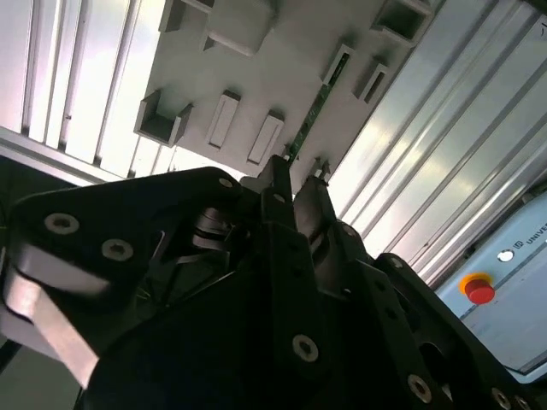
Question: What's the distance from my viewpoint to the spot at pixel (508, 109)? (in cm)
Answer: 32.9 cm.

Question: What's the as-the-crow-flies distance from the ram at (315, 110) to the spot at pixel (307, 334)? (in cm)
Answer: 28.6 cm.

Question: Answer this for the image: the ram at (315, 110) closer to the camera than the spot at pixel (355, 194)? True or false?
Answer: True.

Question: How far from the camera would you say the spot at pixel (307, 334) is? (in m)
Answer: 0.069 m.

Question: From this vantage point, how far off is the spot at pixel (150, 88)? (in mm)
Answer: 327 mm.

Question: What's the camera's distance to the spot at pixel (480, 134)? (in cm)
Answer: 34.3 cm.

